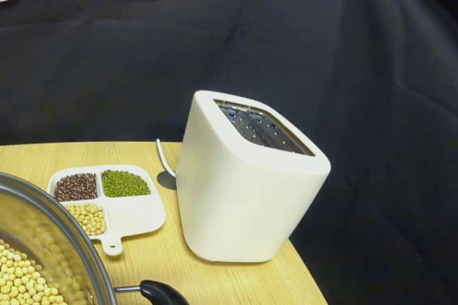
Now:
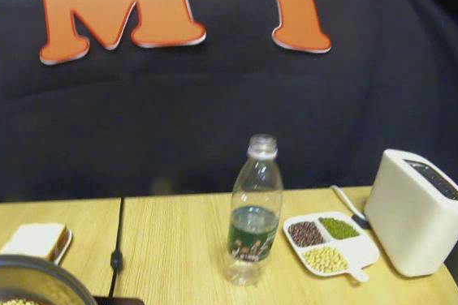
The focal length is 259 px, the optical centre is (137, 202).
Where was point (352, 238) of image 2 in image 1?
[133, 196]
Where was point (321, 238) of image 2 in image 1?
[91, 194]
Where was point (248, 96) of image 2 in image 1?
[56, 45]
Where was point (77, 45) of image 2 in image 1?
out of view
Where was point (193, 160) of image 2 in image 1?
[1, 113]
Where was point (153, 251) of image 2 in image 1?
out of view
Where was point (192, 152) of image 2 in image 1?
out of view
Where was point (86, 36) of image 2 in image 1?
out of view
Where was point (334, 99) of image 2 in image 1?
[173, 46]
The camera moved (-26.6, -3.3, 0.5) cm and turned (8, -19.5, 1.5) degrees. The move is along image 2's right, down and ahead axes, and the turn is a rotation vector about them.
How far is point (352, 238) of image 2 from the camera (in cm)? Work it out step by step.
Match in image 1: (133, 196)
Lens distortion: too large to triangulate
Depth by eye ≈ 34.3 cm
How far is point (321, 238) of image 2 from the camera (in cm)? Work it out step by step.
Match in image 1: (91, 194)
Lens distortion: too large to triangulate
Depth by eye ≈ 37.1 cm
